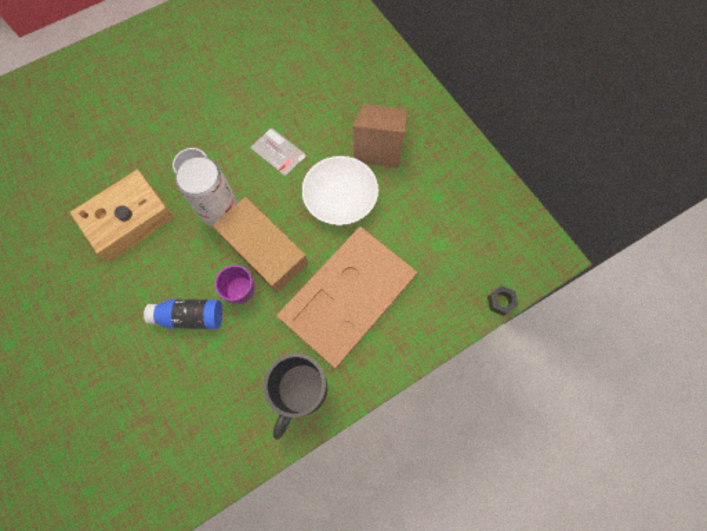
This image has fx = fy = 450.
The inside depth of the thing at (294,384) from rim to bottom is 8 centimetres.
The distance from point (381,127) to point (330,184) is 13 centimetres.
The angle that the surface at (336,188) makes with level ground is 1°.
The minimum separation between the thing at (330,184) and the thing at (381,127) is 1 centimetre.
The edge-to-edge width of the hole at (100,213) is 2 centimetres.
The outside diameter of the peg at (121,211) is 2 centimetres.
